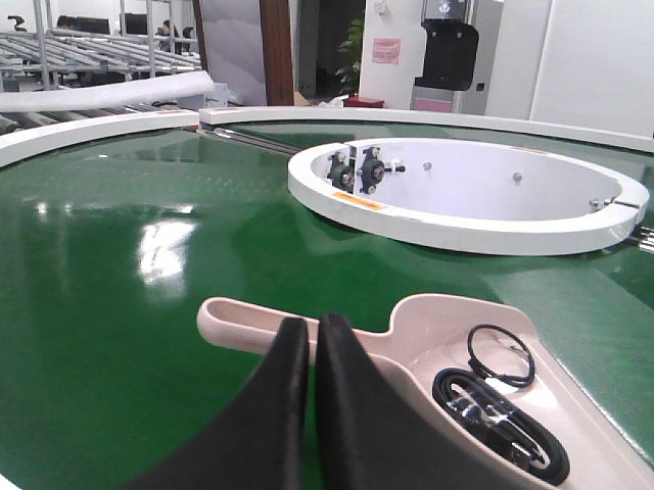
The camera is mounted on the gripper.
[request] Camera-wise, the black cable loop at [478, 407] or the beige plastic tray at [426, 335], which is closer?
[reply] The black cable loop.
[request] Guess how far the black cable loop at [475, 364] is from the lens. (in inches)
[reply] 15.6 in.
